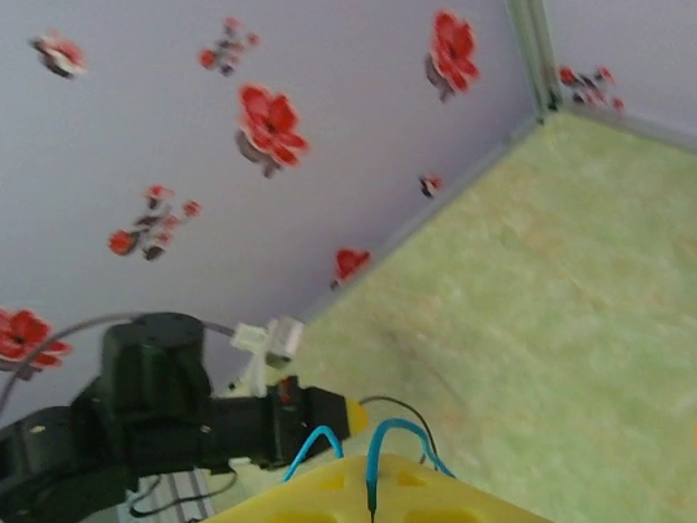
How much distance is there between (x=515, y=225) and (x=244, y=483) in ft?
1.512

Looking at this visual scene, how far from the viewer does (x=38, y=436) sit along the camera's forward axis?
0.336 m

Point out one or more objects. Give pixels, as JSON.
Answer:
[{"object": "blue cable", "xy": [373, 466]}]

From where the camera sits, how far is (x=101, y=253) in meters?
0.616

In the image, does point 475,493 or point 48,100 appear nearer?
point 475,493

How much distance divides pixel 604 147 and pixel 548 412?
37.1 cm

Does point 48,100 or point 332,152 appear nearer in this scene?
point 48,100

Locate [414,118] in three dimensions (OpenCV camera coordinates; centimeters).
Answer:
(9.4, -20.2, 72.4)

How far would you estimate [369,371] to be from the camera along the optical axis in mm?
609

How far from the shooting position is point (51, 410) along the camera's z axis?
35.7 cm

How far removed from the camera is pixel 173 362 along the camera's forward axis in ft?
1.176

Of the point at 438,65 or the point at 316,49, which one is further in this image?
the point at 438,65

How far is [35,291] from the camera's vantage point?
1.972 ft

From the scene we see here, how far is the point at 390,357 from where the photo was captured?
60.6 centimetres

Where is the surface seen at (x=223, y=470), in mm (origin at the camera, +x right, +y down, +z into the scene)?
(-99, 167, 398)

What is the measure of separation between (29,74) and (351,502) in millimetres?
579

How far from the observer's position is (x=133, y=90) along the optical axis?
0.552m

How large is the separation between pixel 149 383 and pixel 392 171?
49.6cm
